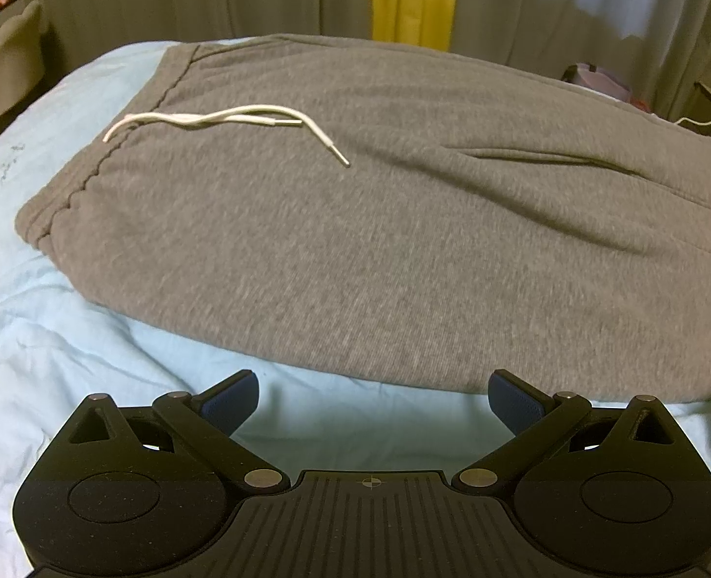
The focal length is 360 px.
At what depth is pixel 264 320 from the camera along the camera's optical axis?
0.641 feet

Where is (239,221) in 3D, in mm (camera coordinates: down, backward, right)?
(-44, -229, -75)

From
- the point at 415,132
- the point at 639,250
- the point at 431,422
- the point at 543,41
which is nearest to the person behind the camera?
the point at 431,422

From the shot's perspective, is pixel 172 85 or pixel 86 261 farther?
pixel 172 85

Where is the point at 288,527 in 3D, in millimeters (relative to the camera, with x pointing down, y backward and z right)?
(39, -50, -11)

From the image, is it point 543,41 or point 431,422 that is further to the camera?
point 543,41

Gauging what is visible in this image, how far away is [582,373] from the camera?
18.3 cm

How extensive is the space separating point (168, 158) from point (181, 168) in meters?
0.02

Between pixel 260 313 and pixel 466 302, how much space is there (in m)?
0.12

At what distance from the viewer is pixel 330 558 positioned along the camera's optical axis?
0.04 meters

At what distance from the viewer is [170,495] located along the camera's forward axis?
0.177ft

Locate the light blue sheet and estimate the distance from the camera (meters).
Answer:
[76, 352], 0.176 meters

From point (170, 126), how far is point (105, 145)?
2.59 inches

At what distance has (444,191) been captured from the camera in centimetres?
24.9

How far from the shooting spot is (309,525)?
51 millimetres

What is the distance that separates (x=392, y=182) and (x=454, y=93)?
0.547 feet

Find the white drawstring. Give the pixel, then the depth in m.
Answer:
(253, 118), 0.276 m

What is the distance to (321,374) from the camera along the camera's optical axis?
18.9 centimetres

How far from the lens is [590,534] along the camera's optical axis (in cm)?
4.2
